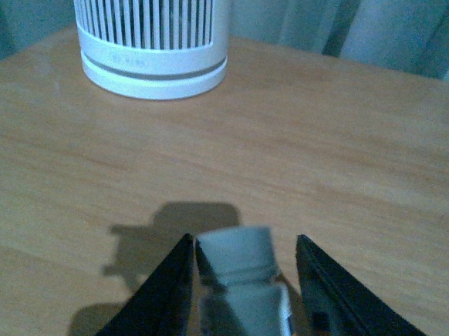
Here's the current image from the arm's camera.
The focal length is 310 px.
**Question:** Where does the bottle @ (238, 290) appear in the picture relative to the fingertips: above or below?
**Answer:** Below.

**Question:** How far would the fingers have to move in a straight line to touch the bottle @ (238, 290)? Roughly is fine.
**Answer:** 2 centimeters.

